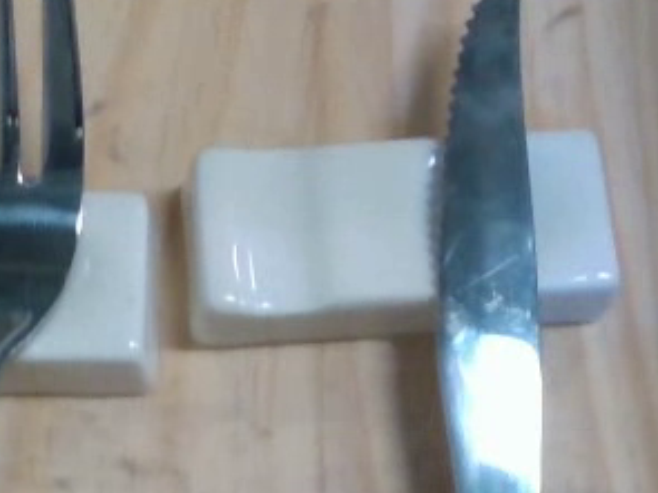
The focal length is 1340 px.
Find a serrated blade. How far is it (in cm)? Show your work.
Location: (491, 371)
Opposite edges: (443, 379), (541, 375)
Span in the image = √((541 − 443)² + (379 − 375)²) = 98 px
Physical span ≈ 1.7 cm
Distance from the camera = focal length × physical span ÷ span in the image = 1340 × 1.7 ÷ 98 = 23.2 cm
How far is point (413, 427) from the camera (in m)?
0.241
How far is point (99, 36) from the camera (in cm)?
26.0
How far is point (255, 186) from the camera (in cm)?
23.6
